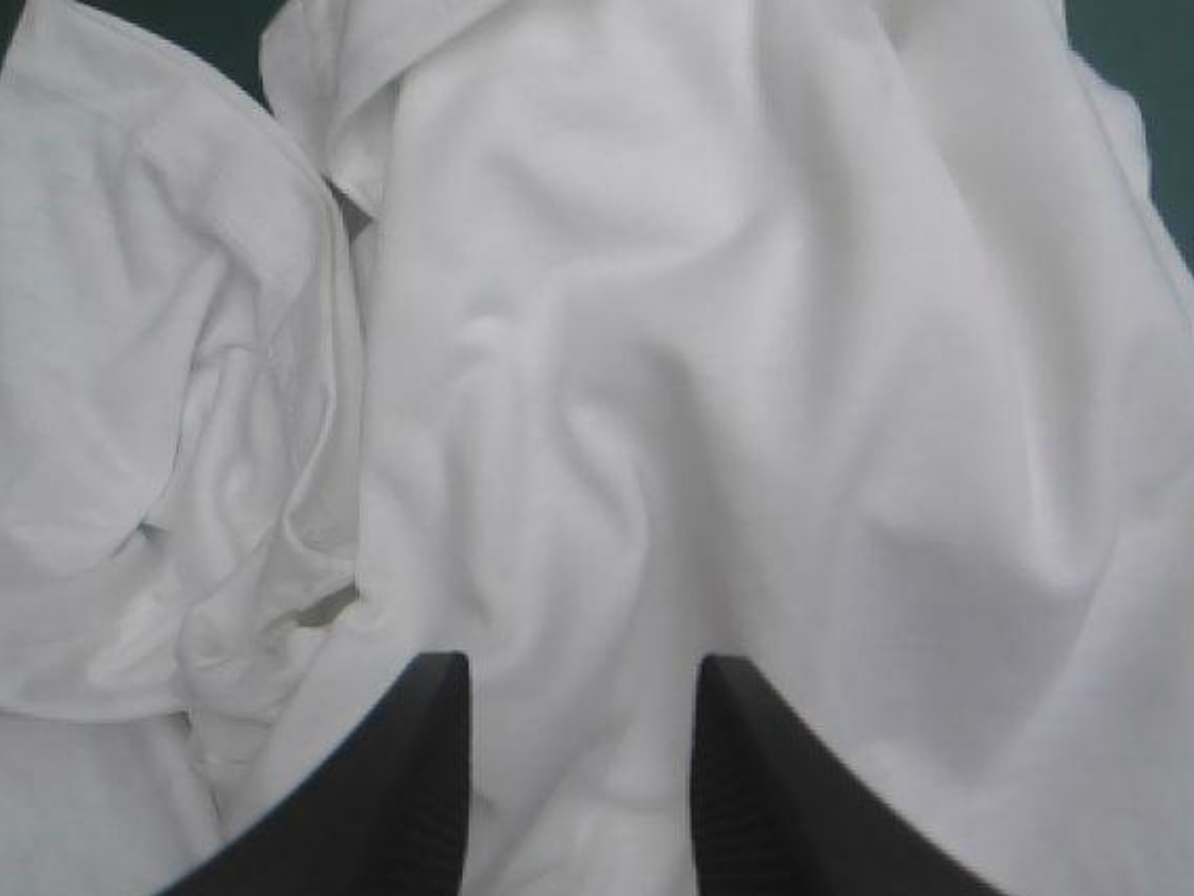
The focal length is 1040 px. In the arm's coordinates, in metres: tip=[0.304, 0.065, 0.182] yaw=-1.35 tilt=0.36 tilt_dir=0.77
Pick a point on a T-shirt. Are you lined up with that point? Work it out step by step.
T-shirt: pixel (743, 379)
Going straight down, the gripper lands at: (662, 587)
Error right in the picture ~ 0.016 m
Error up in the picture ~ 0.043 m
Picture right, in the arm's axes = (cos(yaw), sin(yaw)) = (cos(-1.35), sin(-1.35)) = (0.219, -0.976)
Picture up, in the arm's axes = (-sin(yaw), cos(yaw)) = (0.976, 0.219)
Move = error right * picture right + error up * picture up = 0.016 * (0.219, -0.976) + 0.043 * (0.976, 0.219) = (0.045, -0.006) m
Target = tip + move = (0.304, 0.065) + (0.045, -0.006) = (0.349, 0.059) m
Distance to move = sqrt(0.045**2 + (-0.006)**2) = 0.045 m
Lined up (within 0.02 m)? 0.045 >= 0.02, so no
